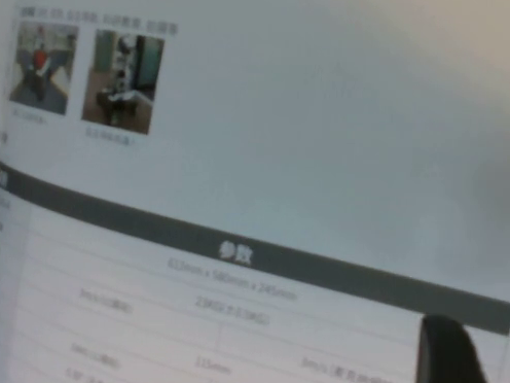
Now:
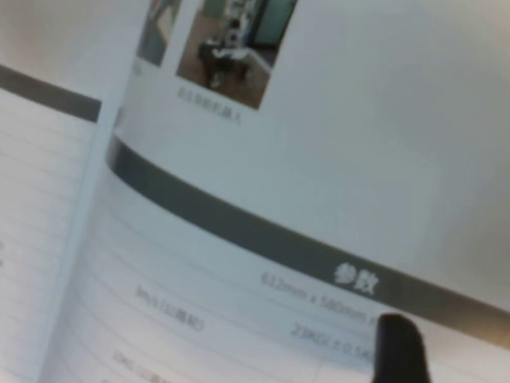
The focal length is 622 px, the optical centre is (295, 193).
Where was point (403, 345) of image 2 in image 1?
on the gripper
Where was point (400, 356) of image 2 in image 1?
on the gripper
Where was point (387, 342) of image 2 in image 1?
on the gripper
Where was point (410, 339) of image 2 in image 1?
on the gripper
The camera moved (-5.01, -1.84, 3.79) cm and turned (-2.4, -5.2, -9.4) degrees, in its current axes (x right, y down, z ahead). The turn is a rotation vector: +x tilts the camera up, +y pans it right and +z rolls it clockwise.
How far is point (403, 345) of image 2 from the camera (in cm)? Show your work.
Match in image 1: it moves with the camera, so can't triangulate
Estimated depth ≈ 10.2 cm
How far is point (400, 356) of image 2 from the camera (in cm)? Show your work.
Match in image 1: it moves with the camera, so can't triangulate
Estimated depth ≈ 9.8 cm
